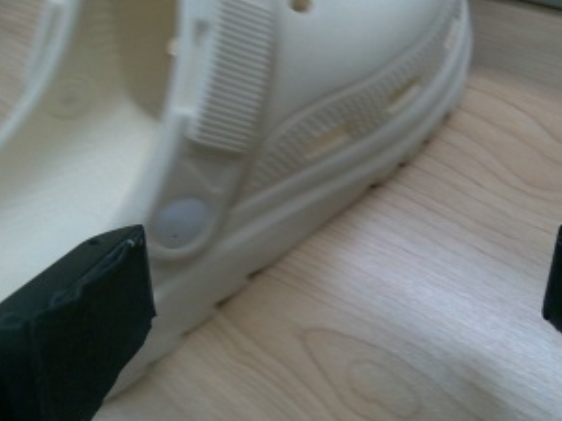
(1) Is pixel (190, 261) set back farther from the camera than pixel (291, 285)? Answer yes or no.
Solution: No.
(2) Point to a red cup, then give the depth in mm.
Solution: Not visible.
(3) Locate the clog and estimate the distance from the camera (mm).
Solution: (223, 131), 105 millimeters
